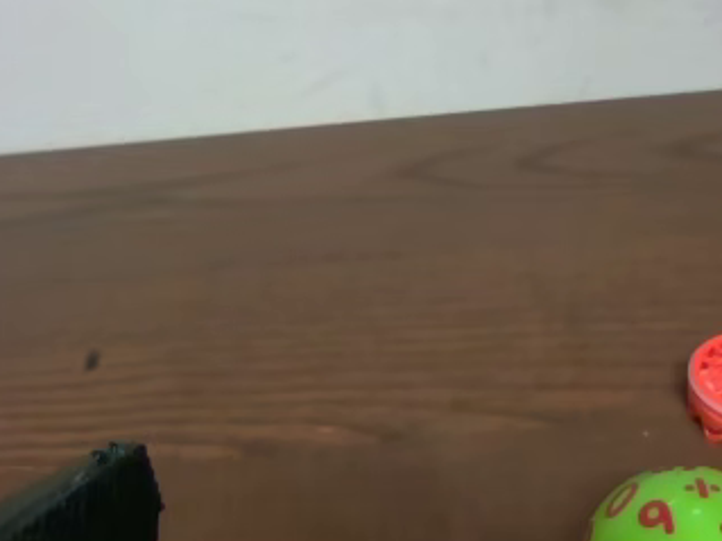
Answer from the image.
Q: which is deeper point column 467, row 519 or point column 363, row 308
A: Point column 363, row 308.
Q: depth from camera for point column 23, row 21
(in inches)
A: 23.3 in.
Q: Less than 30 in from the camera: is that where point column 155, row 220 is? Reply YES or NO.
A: YES.
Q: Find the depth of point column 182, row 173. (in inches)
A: 23.2 in.
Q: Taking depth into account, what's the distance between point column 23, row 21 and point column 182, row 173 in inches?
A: 6.4 in.
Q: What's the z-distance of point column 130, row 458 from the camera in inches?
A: 3.9 in.
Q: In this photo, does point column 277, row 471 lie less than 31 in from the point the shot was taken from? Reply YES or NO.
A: YES.
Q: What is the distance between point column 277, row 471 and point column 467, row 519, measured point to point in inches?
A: 3.4 in.
